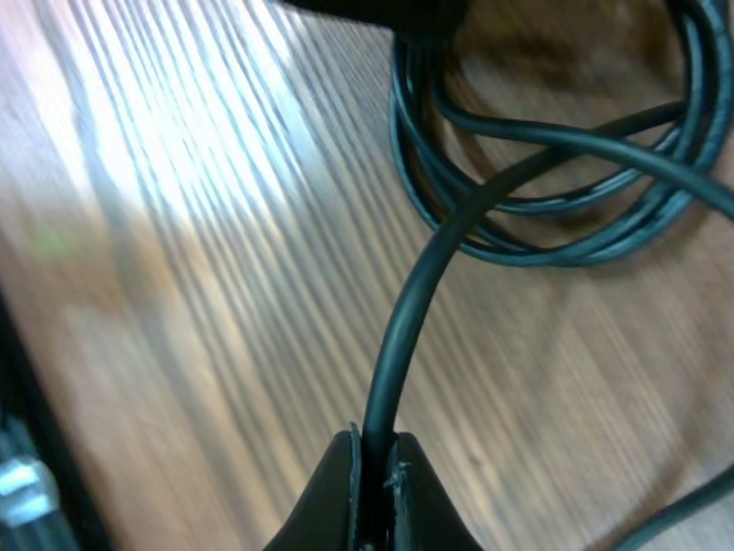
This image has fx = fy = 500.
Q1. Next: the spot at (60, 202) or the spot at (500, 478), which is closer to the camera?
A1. The spot at (500, 478).

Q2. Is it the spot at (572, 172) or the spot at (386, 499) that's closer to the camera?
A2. The spot at (386, 499).

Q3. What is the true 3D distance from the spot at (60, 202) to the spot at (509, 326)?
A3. 23.2 cm.

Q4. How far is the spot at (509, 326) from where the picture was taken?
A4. 17.7 cm.

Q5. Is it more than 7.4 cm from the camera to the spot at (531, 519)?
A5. Yes.

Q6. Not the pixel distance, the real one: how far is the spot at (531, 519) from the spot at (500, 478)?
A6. 1.8 cm.

